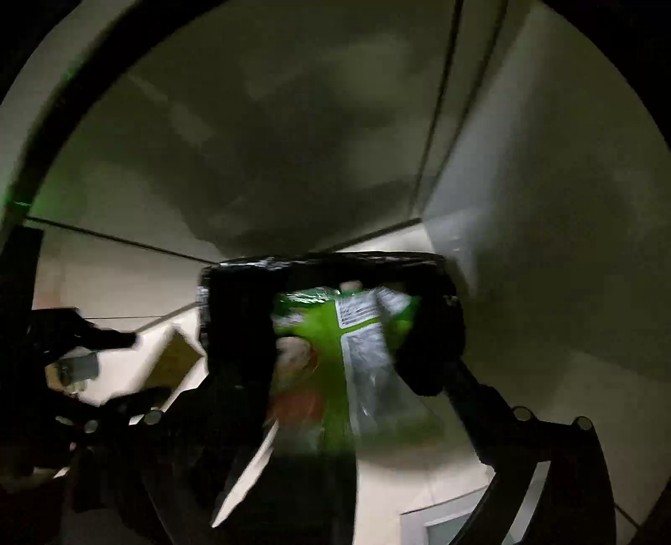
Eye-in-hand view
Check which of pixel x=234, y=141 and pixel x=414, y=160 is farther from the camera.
pixel x=414, y=160
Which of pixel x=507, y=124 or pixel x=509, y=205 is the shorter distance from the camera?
pixel x=507, y=124
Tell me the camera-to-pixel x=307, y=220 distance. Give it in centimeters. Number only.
44.2
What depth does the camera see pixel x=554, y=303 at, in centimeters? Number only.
19.6
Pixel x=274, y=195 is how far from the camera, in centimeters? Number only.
31.6
